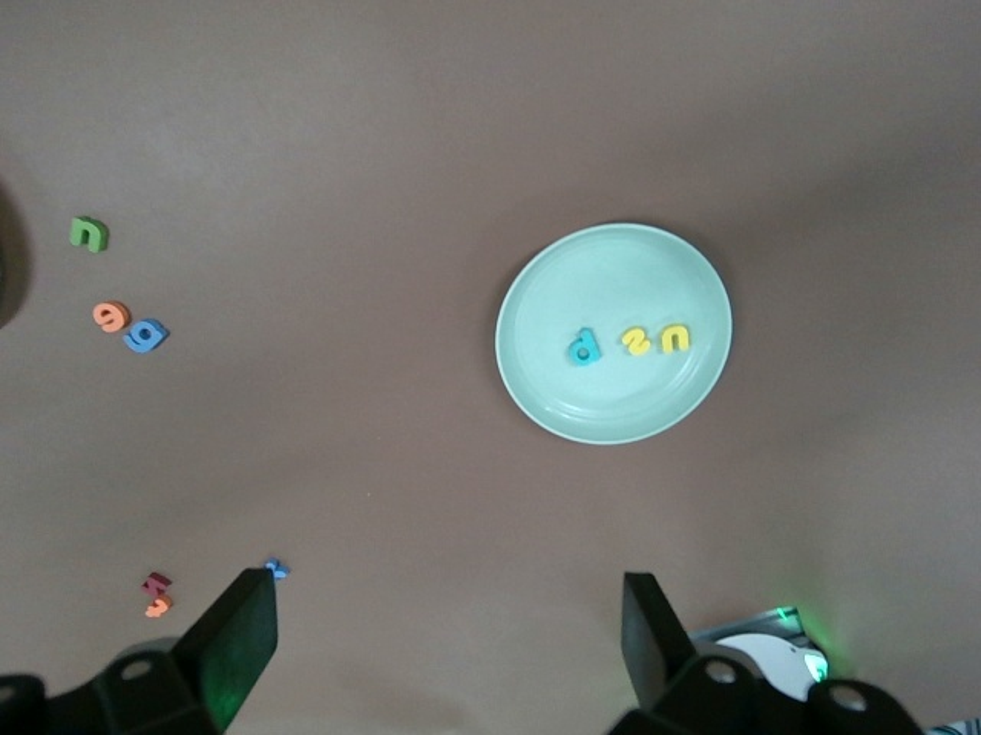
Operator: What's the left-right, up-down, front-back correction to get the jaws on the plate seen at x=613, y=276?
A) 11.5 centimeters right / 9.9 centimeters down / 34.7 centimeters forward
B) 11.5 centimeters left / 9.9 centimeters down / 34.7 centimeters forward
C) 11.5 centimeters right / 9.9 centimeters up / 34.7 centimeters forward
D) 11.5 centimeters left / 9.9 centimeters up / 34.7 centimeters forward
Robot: C
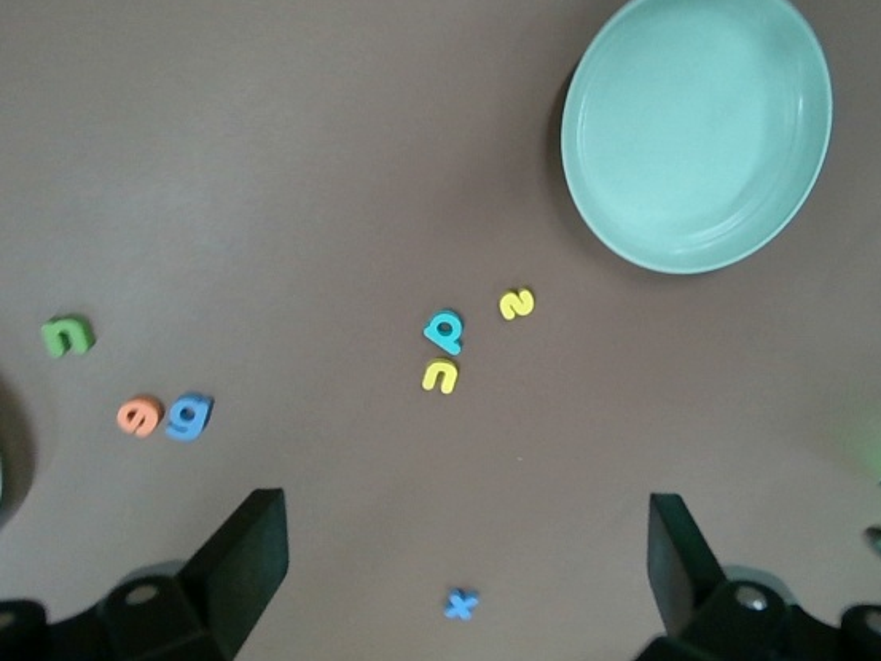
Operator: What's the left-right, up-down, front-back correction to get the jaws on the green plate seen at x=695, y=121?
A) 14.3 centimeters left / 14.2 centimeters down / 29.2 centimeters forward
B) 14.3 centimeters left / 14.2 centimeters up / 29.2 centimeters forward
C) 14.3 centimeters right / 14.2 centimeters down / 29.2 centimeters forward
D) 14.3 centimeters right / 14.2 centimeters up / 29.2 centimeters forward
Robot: D
